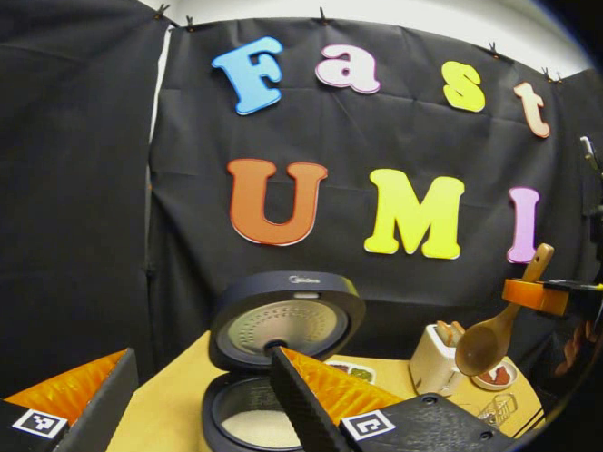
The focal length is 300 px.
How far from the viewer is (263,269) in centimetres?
91.5

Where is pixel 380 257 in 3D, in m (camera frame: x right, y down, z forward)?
(0.258, 0.109, 0.897)

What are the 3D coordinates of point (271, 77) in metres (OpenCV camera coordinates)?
(-0.067, -0.592, 0.901)

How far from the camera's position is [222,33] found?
87.6 cm

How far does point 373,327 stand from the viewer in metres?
0.87

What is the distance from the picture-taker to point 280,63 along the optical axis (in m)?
0.90

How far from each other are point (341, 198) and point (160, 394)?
0.79 m

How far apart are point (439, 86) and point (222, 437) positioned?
48.54 inches

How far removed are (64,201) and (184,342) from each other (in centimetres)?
72.0

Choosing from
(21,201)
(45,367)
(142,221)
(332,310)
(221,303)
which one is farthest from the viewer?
(142,221)

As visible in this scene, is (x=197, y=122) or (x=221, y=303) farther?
(x=197, y=122)

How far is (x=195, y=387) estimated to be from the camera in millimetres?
536

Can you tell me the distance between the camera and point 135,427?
346 mm

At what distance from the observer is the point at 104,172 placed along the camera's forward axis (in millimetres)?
692

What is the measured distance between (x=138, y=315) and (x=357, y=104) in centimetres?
114.8

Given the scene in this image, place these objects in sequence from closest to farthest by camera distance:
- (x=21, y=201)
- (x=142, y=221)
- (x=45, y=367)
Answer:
(x=21, y=201) < (x=45, y=367) < (x=142, y=221)

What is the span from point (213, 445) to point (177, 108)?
3.552 feet

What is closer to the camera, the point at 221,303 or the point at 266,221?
the point at 221,303

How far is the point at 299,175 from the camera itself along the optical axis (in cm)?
91.7

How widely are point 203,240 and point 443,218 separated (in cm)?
80.7

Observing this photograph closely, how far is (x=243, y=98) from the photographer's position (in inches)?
36.07

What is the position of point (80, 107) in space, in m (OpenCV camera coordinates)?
(-0.577, -0.390, 0.561)

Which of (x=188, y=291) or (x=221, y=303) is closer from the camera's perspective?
(x=221, y=303)
